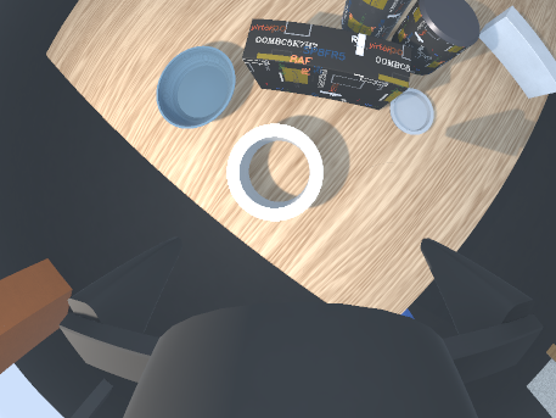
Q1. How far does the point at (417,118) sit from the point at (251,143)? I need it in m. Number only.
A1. 0.212

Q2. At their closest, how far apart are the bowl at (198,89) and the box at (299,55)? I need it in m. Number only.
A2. 0.025

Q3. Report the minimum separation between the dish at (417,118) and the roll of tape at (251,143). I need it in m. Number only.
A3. 0.104

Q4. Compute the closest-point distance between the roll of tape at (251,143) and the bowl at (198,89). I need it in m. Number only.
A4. 0.043

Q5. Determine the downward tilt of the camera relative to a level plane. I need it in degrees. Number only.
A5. 78

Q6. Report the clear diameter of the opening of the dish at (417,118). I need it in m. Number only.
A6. 0.052

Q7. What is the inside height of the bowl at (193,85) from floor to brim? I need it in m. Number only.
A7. 0.027

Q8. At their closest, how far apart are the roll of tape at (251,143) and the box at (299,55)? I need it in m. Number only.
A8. 0.049

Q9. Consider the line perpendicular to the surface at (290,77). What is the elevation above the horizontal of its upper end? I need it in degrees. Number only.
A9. 0

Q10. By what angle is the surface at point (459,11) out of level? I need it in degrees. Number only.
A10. 0

